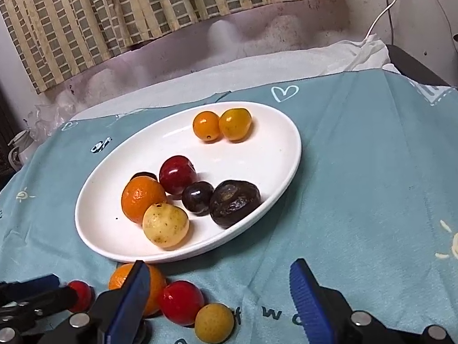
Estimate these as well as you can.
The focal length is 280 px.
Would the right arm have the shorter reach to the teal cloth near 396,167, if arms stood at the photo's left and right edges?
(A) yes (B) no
(A) yes
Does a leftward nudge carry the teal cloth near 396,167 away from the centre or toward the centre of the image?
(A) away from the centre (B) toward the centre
(B) toward the centre
